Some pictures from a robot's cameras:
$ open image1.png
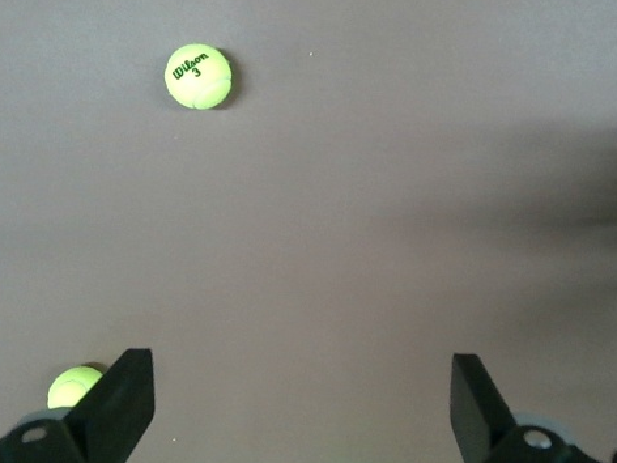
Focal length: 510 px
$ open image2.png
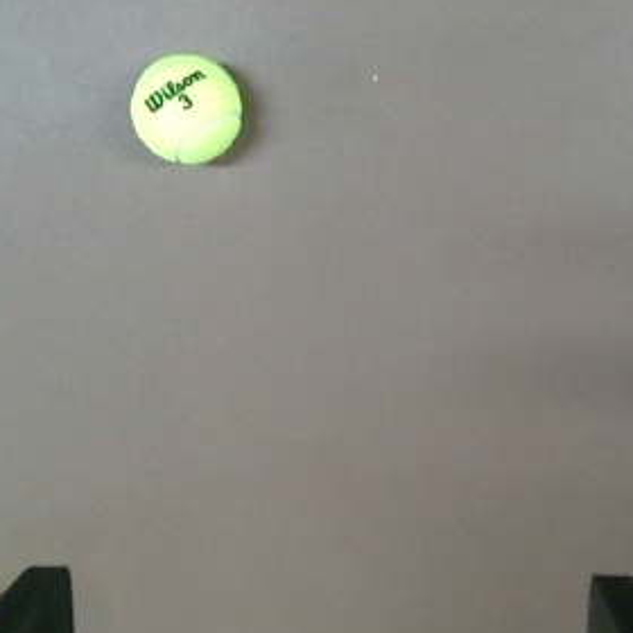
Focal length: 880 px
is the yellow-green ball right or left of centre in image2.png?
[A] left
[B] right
A
